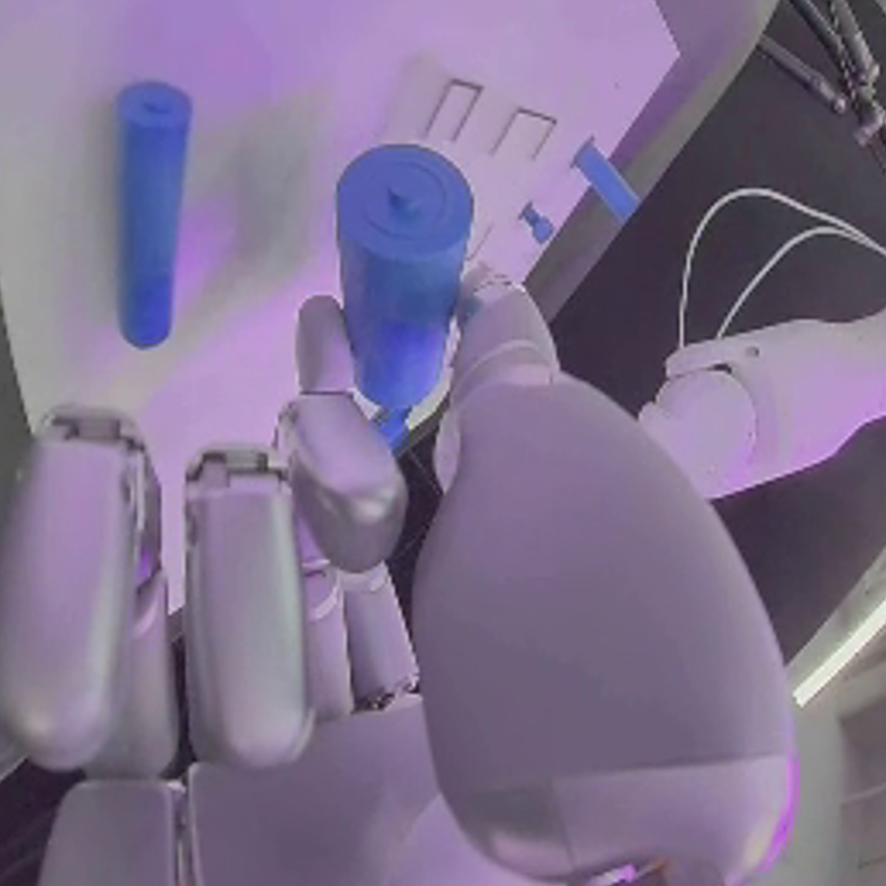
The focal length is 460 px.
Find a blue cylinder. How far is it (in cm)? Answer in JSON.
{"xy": [152, 121], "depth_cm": 6.7}
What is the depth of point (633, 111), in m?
0.294
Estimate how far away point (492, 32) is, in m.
0.136
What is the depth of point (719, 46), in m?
0.350
